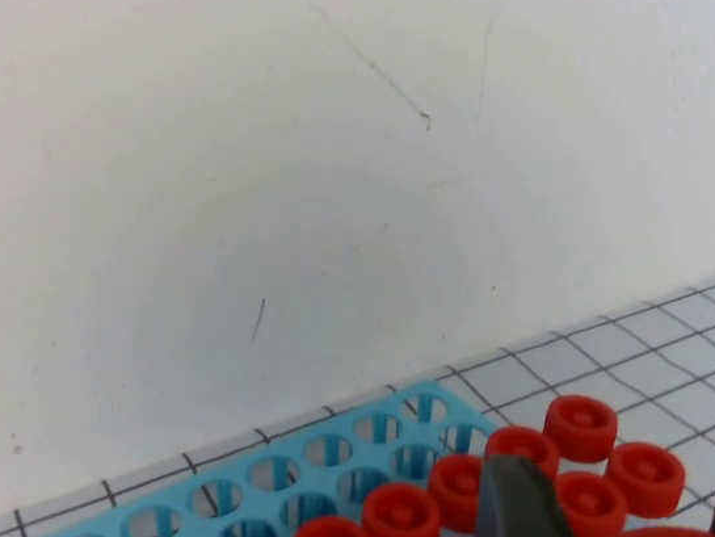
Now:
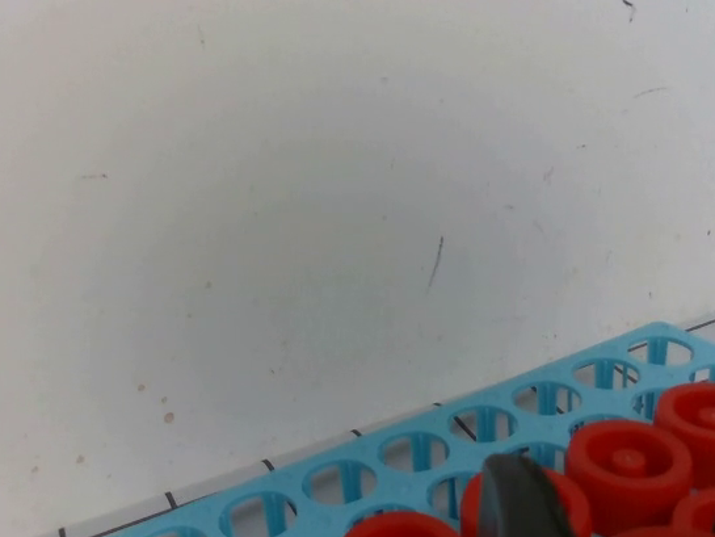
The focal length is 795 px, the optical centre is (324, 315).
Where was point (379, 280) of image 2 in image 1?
[208, 335]
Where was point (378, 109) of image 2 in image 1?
[207, 202]
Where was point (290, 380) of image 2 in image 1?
[128, 416]
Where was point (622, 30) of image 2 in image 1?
[420, 136]
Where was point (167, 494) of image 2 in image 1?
[16, 511]
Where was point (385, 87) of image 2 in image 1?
[213, 185]
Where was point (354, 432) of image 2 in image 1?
[185, 457]
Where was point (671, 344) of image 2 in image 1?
[434, 401]
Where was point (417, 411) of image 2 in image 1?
[241, 436]
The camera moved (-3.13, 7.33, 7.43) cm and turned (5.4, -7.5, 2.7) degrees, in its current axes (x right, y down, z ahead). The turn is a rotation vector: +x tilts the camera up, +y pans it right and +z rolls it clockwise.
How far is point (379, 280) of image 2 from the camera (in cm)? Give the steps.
Same point in image 1: (208, 335)
Lens distortion: small
Without the rotation = (208, 335) rotated by (-5.4, 7.5, -2.7) degrees = (315, 413)
Shift in y = 413 - 280 = 133 px
Pixels from centre = 413 - 315 = 98 px
Depth = (focal length · move down - pixels from centre · move ahead) / shift = (795 · 7.33 - 98 · 7.43) / 133 = (5827.35 - 728.14) / 133 = 5099.21 / 133 = 38.3 cm
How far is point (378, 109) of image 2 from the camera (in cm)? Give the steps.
Same point in image 1: (207, 202)
Lens distortion: small
Without the rotation = (207, 202) rotated by (-5.4, 7.5, -2.7) degrees = (309, 282)
Shift in y = 282 - 109 = 173 px
Pixels from centre = 282 - 315 = -33 px
Depth = (focal length · move down - pixels from centre · move ahead) / shift = (795 · 7.33 - (-33) · 7.43) / 173 = (5827.35 - (-245.19)) / 173 = 6072.54 / 173 = 35.1 cm
